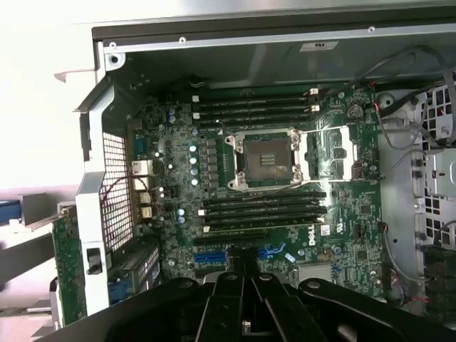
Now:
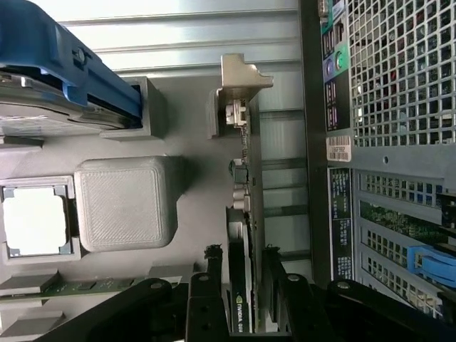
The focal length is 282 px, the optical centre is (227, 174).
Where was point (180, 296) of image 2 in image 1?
on the gripper
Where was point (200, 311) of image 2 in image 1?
on the gripper
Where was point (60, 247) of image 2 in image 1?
out of view
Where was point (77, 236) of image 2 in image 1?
out of view
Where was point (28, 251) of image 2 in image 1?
out of view
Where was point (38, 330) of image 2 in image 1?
out of view
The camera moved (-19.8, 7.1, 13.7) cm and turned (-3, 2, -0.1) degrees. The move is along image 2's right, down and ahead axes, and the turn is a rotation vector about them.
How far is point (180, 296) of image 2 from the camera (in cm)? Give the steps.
In image 1: it moves with the camera, so can't triangulate
Depth ≈ 10.0 cm
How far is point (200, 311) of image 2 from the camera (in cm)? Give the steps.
In image 1: it moves with the camera, so can't triangulate
Depth ≈ 8.2 cm
